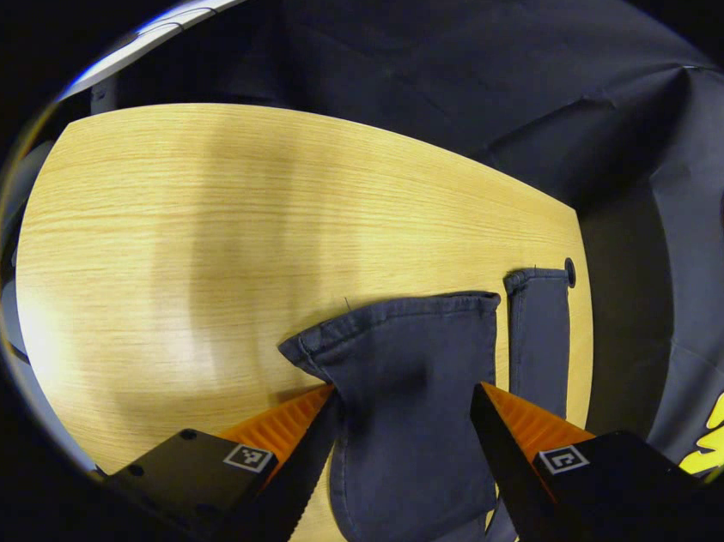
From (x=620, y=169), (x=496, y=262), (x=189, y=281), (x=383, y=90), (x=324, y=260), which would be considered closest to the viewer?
(x=189, y=281)

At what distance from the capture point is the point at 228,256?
137 mm

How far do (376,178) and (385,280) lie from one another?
85mm

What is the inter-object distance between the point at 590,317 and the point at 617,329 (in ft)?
0.234

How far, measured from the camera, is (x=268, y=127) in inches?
6.14

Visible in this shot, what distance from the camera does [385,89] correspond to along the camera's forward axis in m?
0.453

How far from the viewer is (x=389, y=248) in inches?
7.45

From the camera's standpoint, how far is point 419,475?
149 mm

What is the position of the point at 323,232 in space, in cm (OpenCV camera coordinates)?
(-2.4, -2.7, 16.8)

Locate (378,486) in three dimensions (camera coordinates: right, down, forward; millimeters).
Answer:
(1, 170, 135)

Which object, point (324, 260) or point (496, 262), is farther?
point (496, 262)

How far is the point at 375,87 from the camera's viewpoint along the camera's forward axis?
45.4 cm

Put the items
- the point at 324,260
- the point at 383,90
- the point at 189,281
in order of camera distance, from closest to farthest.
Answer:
the point at 189,281, the point at 324,260, the point at 383,90

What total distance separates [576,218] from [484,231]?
374 mm

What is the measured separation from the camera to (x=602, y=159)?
0.345m

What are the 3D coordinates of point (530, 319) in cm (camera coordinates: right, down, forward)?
(18.1, 6.0, 25.3)

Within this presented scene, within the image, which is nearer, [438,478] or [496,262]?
[438,478]

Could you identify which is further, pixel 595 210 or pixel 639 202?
pixel 595 210

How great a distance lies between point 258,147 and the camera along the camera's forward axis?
0.152m

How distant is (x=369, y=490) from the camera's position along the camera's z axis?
13.2 cm

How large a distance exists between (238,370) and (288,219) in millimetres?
101

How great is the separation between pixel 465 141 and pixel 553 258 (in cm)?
36.7
